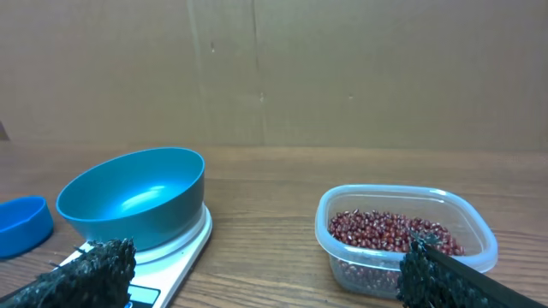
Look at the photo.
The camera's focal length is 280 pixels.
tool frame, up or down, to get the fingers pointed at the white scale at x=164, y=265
down

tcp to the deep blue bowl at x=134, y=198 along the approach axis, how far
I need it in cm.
roughly 26.6 centimetres

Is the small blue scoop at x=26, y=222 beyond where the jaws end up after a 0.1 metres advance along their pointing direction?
yes

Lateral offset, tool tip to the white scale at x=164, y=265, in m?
left by 0.122 metres

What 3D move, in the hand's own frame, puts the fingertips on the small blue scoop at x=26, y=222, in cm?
left by 33.0 centimetres, down by 16.7 centimetres, forward by 22.2 centimetres

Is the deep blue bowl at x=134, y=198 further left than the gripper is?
yes

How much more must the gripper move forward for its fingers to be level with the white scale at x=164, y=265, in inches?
roughly 6.2 inches

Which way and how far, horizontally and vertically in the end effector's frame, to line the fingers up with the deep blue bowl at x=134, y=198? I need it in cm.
left by 20.3 centimetres, down by 15.6 centimetres

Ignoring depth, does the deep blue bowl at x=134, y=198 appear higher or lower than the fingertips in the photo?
higher

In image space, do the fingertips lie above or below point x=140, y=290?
above

